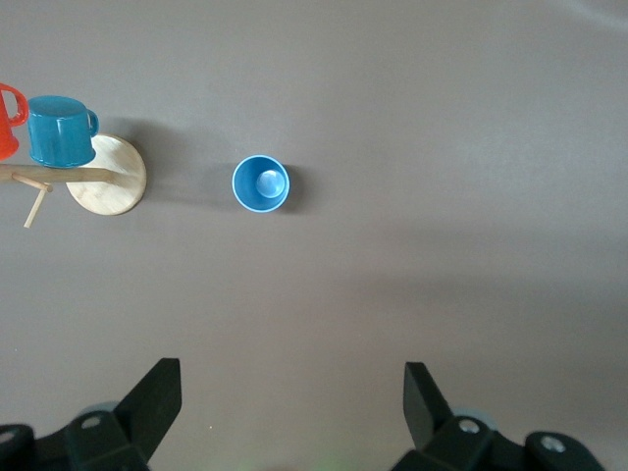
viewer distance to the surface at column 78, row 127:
0.48 metres
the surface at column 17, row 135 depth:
0.62 metres
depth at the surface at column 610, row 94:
0.60 metres
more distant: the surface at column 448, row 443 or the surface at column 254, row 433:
the surface at column 254, row 433
